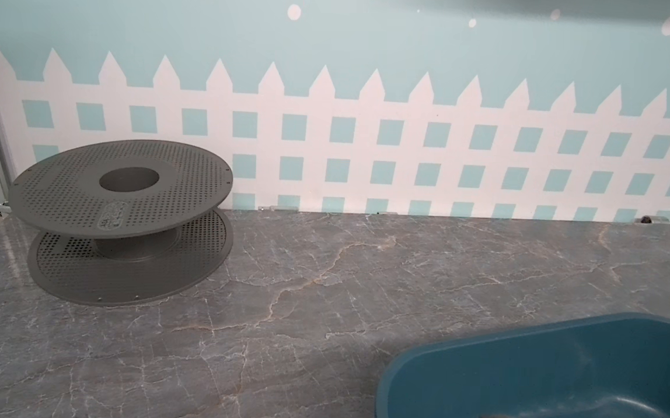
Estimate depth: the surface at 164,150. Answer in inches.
16.5in

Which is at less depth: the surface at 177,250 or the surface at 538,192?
the surface at 177,250

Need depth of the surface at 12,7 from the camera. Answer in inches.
14.5in

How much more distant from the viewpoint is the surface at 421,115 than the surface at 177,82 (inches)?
2.9in

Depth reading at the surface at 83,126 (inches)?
16.8in

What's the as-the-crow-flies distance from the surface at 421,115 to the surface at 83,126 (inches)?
16.0in

